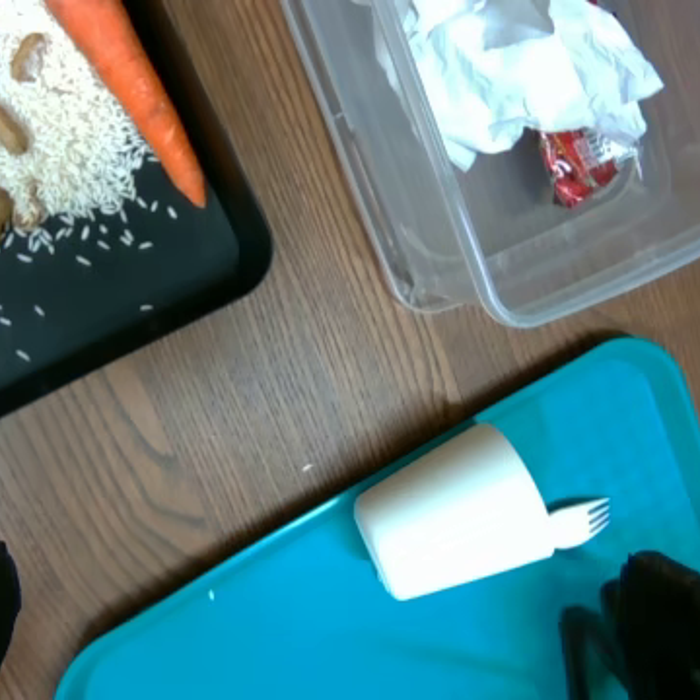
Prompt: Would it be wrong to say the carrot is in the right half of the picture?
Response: yes

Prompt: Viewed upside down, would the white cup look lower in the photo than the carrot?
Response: no

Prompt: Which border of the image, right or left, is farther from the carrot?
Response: right

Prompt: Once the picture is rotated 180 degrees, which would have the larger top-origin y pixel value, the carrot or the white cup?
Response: the carrot

